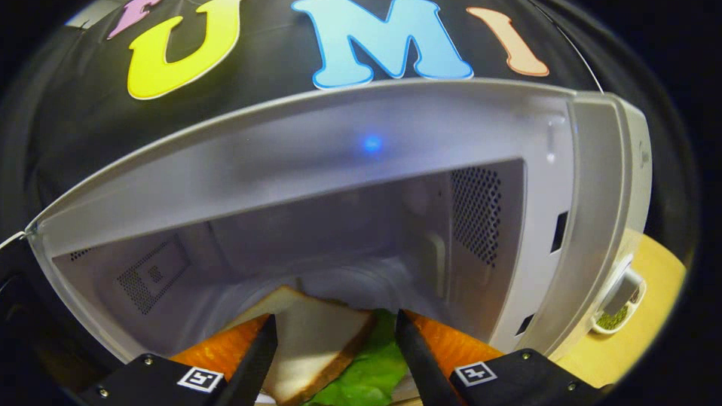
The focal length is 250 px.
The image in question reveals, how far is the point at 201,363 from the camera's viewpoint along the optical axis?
0.066 m

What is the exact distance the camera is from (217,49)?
0.320 meters

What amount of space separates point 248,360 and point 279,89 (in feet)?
1.469

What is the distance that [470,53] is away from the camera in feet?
1.379

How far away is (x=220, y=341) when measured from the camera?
0.090 m

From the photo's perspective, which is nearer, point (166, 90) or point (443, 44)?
point (166, 90)

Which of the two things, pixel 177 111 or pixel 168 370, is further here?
pixel 177 111

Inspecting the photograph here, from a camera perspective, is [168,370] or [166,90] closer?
[168,370]

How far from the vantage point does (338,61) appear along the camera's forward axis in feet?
1.272

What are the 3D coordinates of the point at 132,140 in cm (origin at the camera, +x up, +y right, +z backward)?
(16.3, -46.7, -32.0)

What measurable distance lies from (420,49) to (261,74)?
0.329m

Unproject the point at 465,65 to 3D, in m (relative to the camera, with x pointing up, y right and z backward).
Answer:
(0.347, 0.243, -0.426)

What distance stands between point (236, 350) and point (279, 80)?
454 millimetres

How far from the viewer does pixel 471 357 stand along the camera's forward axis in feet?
0.270

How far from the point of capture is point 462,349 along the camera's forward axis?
0.091 m

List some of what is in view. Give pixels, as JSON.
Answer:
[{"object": "white microwave", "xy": [593, 188]}]

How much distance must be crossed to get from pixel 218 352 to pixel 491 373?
0.120 meters

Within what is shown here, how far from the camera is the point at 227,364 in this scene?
2.80 inches
